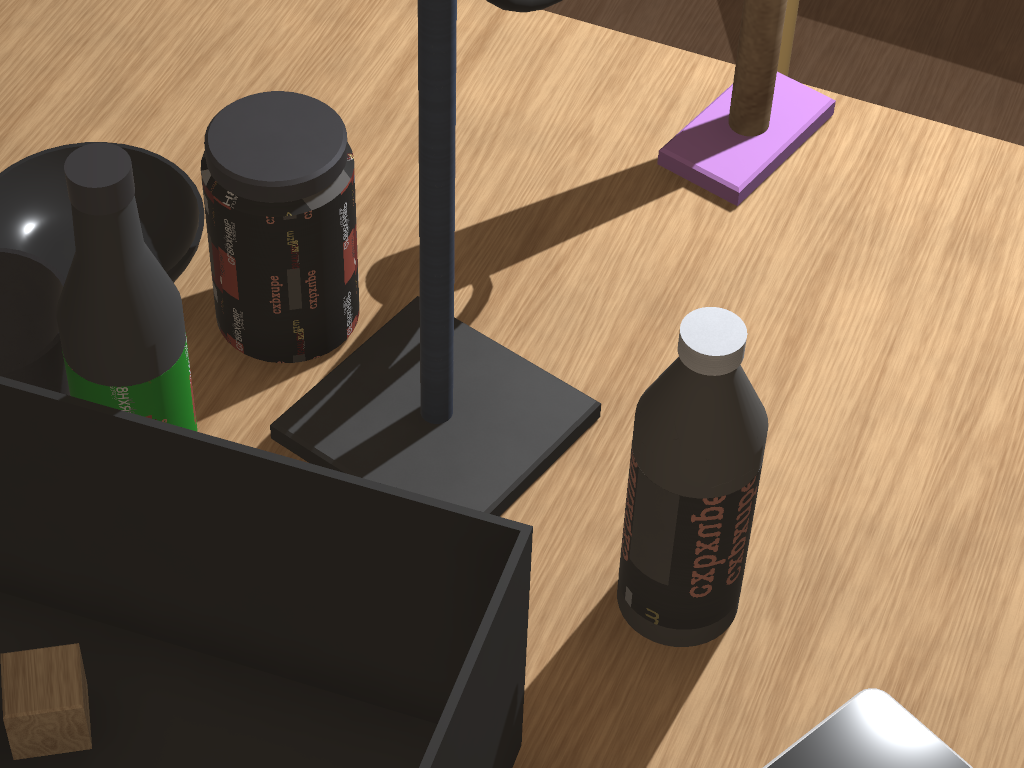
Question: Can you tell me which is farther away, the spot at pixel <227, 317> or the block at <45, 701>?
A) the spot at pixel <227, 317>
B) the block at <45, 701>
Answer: A

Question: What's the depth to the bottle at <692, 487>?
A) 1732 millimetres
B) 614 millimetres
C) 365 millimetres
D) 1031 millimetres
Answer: D

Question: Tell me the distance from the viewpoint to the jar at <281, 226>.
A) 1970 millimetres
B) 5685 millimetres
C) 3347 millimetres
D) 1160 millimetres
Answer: D

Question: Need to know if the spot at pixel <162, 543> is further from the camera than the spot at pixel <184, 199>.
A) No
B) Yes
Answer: A

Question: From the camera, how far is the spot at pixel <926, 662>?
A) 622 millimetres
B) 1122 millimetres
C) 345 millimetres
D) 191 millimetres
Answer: B

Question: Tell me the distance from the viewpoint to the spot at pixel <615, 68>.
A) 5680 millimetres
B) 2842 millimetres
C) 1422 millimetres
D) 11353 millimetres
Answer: C

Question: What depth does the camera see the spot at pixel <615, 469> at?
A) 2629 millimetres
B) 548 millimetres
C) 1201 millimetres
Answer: C

